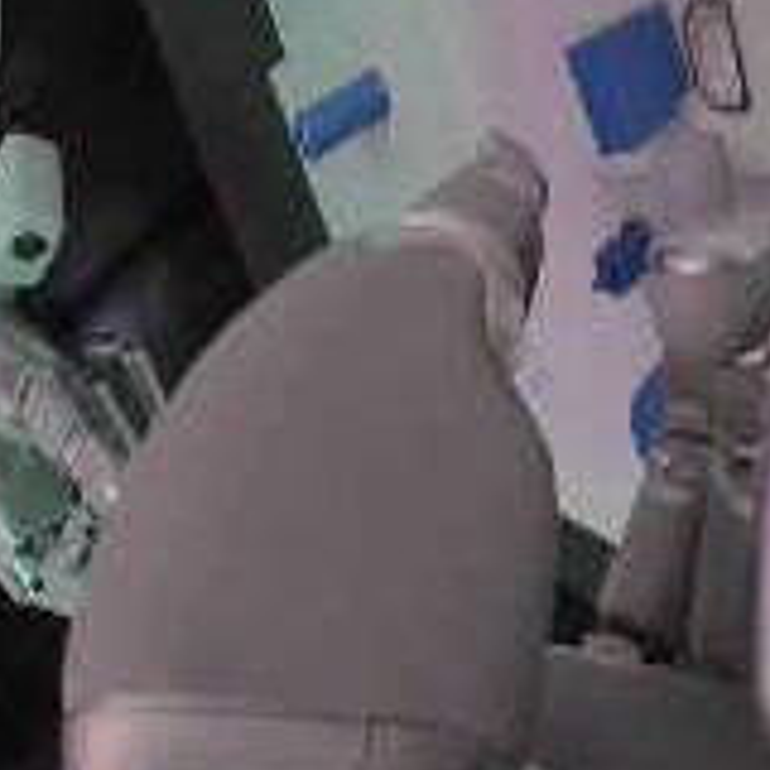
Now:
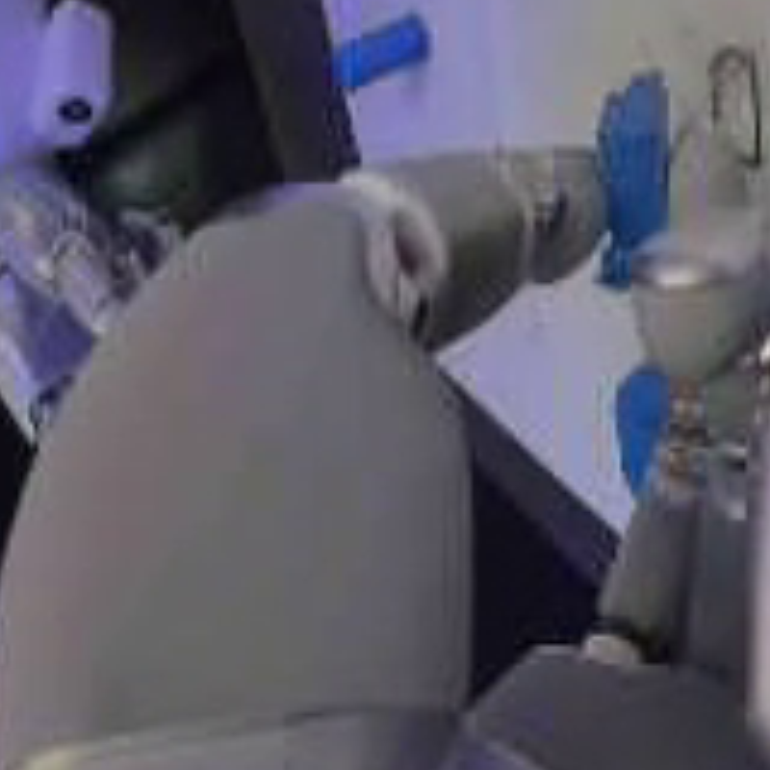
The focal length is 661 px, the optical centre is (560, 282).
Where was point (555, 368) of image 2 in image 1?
[560, 405]
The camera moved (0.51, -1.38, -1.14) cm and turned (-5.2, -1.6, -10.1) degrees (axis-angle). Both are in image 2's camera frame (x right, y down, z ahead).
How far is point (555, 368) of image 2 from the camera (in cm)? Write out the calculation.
Match in image 1: (560, 405)
Lens distortion: too large to triangulate
Depth by eye ≈ 29.7 cm
